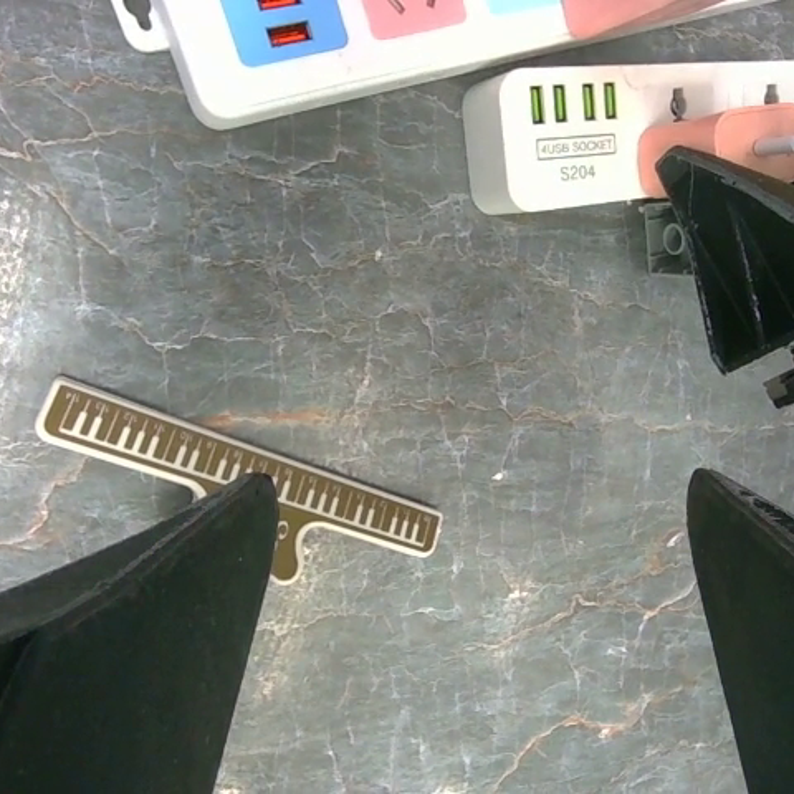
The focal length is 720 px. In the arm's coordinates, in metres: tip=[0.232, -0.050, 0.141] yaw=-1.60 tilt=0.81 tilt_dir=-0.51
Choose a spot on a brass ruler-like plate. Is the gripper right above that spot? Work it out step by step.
Brass ruler-like plate: at (93, 422)
Spot straight below the gripper: (324, 390)
Offset right in the image: about -0.077 m
Offset up in the image: about -0.003 m
Image right, in the arm's axes = (cos(yaw), sin(yaw)) = (cos(-1.60), sin(-1.60)) = (-0.029, -1.000)
Image up, in the arm's axes = (-sin(yaw), cos(yaw)) = (1.000, -0.029)
Move = offset right * image right + offset up * image up = -0.077 * (-0.029, -1.000) + (-0.003) * (1.000, -0.029) = (-0.001, 0.077) m
Target = tip + move = (0.232, -0.050) + (-0.001, 0.077) = (0.231, 0.027) m
Distance to move = sqrt((-0.001)^2 + 0.077^2) = 0.077 m
Lined up (within 0.02 m)? 0.077 >= 0.02, so no
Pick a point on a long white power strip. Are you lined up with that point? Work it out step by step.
Long white power strip: at (556, 119)
Spot straight below the gripper: (324, 390)
Offset right in the image: about 0.078 m
Offset up in the image: about 0.097 m
Image right, in the arm's axes = (cos(yaw), sin(yaw)) = (cos(-1.60), sin(-1.60)) = (-0.029, -1.000)
Image up, in the arm's axes = (-sin(yaw), cos(yaw)) = (1.000, -0.029)
Move = offset right * image right + offset up * image up = 0.078 * (-0.029, -1.000) + 0.097 * (1.000, -0.029) = (0.095, -0.081) m
Target = tip + move = (0.232, -0.050) + (0.095, -0.081) = (0.327, -0.131) m
Distance to move = sqrt(0.095^2 + (-0.081)^2) = 0.125 m
Lined up (within 0.02 m)? 0.125 >= 0.02, so no
